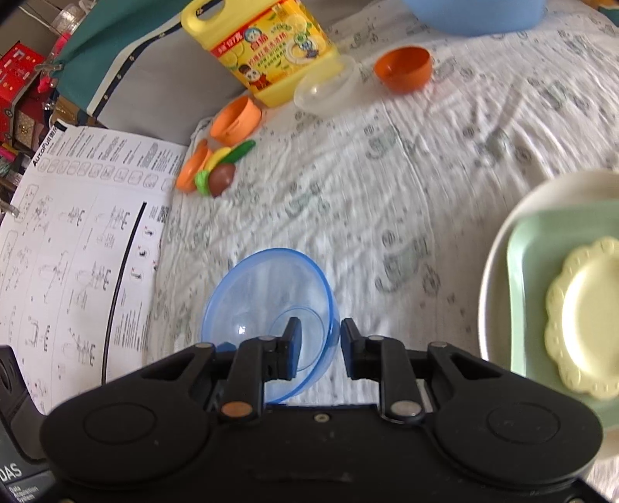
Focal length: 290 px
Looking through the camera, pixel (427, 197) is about 0.220m away.
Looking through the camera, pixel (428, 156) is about 0.234m away.
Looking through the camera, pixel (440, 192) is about 0.216m away.
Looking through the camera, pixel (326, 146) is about 0.310m away.
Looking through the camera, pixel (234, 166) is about 0.405m away.
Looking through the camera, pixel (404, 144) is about 0.253m away.
